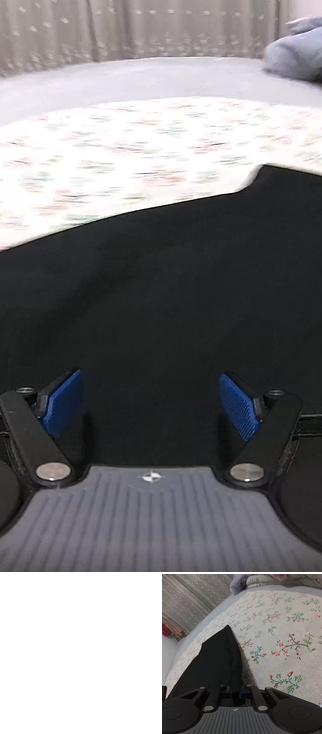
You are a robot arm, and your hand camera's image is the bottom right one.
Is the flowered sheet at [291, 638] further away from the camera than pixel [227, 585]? no
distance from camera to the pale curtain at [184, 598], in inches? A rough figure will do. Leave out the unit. 64
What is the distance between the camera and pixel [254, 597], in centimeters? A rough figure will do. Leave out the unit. 39
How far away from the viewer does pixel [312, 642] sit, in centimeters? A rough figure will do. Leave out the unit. 11
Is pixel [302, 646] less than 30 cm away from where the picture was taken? yes
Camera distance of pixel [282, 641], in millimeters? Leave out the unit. 145
